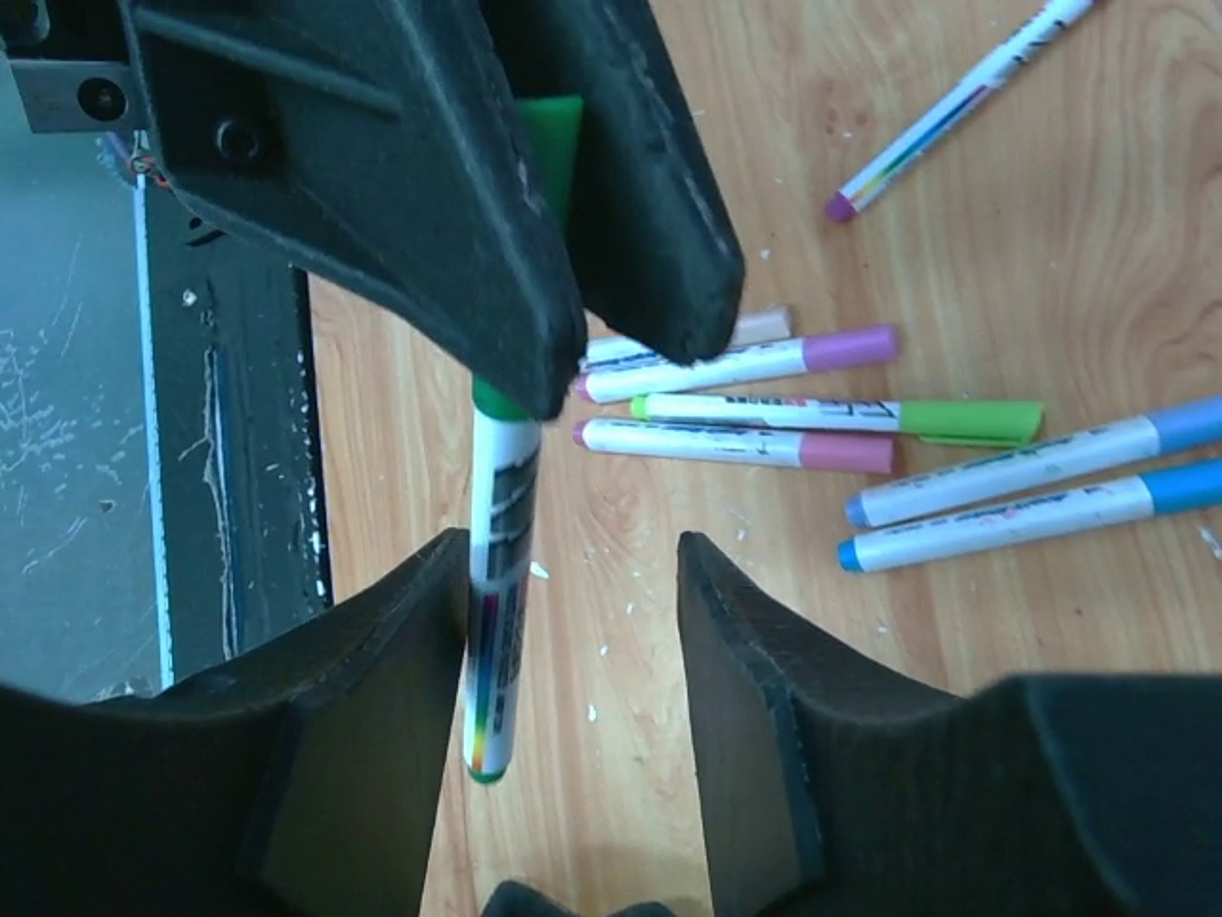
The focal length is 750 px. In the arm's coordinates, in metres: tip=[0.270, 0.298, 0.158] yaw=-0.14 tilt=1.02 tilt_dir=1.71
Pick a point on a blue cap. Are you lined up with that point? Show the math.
Blue cap: pixel (1190, 425)
Where the gripper would land if it went straight down: (573, 551)
Gap right in the picture ≈ 0.136 m
Gap up in the picture ≈ 0.034 m
Picture right, in the arm's axes = (cos(yaw), sin(yaw)) = (cos(-0.14), sin(-0.14)) = (0.990, -0.140)
Picture up, in the arm's axes = (-sin(yaw), cos(yaw)) = (0.140, 0.990)
Move = gap right × picture right + gap up × picture up = 0.136 × (0.990, -0.140) + 0.034 × (0.140, 0.990) = (0.139, 0.015) m
Goal = tip + move = (0.270, 0.298) + (0.139, 0.015) = (0.409, 0.313) m
Length of the move = √(0.139² + 0.015²) = 0.140 m
Lined up (within 0.02 m)? 0.140 ≥ 0.02, so no
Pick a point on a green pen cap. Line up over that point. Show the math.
Green pen cap: pixel (1003, 425)
Where the gripper would land if it went straight down: (573, 551)
Gap right in the picture ≈ 0.088 m
Gap up in the picture ≈ 0.038 m
Picture right, in the arm's axes = (cos(yaw), sin(yaw)) = (cos(-0.14), sin(-0.14)) = (0.990, -0.140)
Picture up, in the arm's axes = (-sin(yaw), cos(yaw)) = (0.140, 0.990)
Move = gap right × picture right + gap up × picture up = 0.088 × (0.990, -0.140) + 0.038 × (0.140, 0.990) = (0.092, 0.025) m
Goal = tip + move = (0.270, 0.298) + (0.092, 0.025) = (0.362, 0.323) m
Length of the move = √(0.092² + 0.025²) = 0.095 m
Already lined up (within 0.02 m)? 0.095 ≥ 0.02, so no
